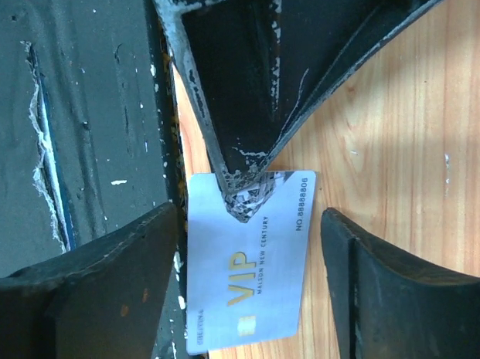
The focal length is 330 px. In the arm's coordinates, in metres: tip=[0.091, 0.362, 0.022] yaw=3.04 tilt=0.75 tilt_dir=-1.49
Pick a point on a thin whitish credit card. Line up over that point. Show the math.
Thin whitish credit card: pixel (245, 255)
Going straight down, the gripper lands at: (248, 211)
Gap right in the picture ≈ -0.002 m
Gap up in the picture ≈ -0.020 m
Picture right, in the arm's axes = (cos(yaw), sin(yaw)) = (cos(3.04), sin(3.04)) = (-0.995, 0.101)
Picture up, in the arm's axes = (-sin(yaw), cos(yaw)) = (-0.101, -0.995)
Move = gap right × picture right + gap up × picture up = -0.002 × (-0.995, 0.101) + (-0.020) × (-0.101, -0.995) = (0.004, 0.020) m
Goal = tip + move = (0.091, 0.362) + (0.004, 0.020) = (0.095, 0.382) m
Length of the move = √(0.004² + 0.020²) = 0.02040 m
Already lined up (within 0.02 m)? 0.02040 ≥ 0.02, so no
